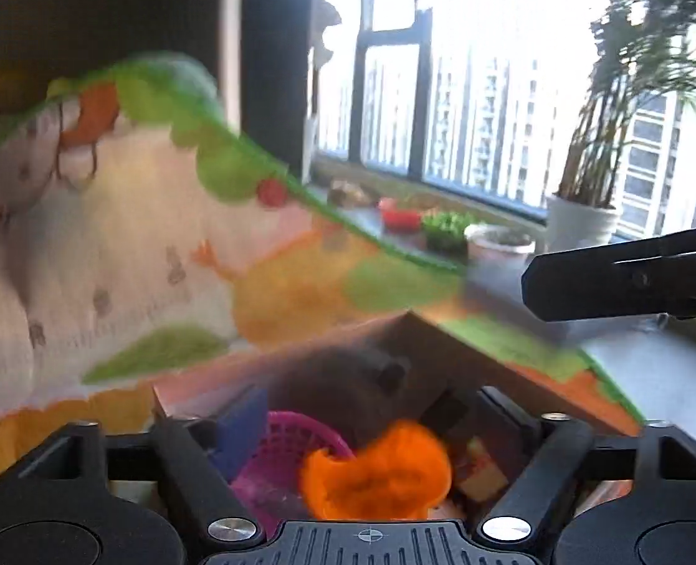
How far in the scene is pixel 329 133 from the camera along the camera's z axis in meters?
3.61

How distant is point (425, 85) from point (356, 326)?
2691 mm

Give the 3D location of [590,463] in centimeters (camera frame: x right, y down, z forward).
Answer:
(5.0, 3.8, 8.2)

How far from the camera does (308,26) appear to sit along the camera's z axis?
1.08 meters

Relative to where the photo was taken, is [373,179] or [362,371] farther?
[373,179]

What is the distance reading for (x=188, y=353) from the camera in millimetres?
474

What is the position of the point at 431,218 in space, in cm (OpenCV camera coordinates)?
(42.7, -32.6, 235.8)

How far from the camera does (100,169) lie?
47.7 cm

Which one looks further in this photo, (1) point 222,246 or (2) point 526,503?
(1) point 222,246

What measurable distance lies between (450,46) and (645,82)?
4.408 ft

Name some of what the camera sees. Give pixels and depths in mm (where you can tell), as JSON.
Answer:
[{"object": "magenta basket", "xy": [299, 444]}, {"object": "cardboard box", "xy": [417, 344], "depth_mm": 333}, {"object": "orange toy", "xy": [377, 472]}, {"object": "colourful play mat", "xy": [56, 276], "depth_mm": 490}, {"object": "red dish", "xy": [399, 217], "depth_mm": 2528}]

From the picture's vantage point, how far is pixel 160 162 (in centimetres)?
50.6

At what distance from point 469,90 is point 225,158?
231.0 cm

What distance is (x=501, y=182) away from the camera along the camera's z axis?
2.49m

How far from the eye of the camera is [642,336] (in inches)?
60.15

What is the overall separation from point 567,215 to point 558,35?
3.487ft

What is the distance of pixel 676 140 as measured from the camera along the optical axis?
157.7 cm
